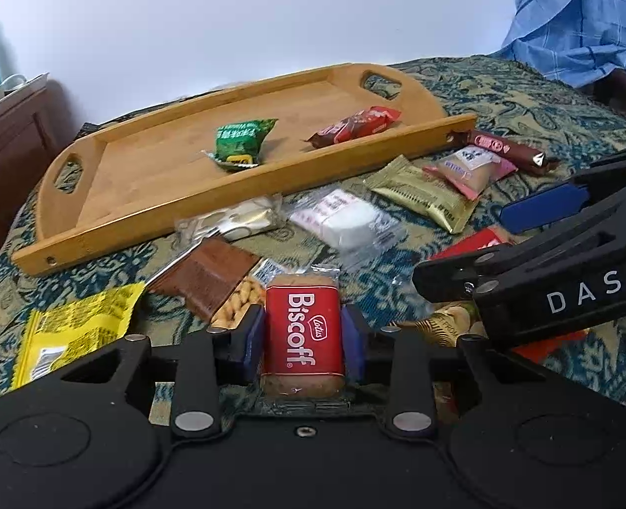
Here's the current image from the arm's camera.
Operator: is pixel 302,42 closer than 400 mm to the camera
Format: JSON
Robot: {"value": false}
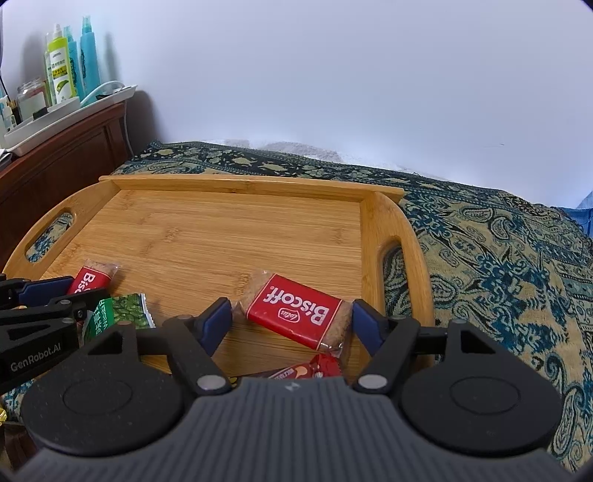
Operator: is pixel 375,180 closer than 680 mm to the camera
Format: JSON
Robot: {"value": true}
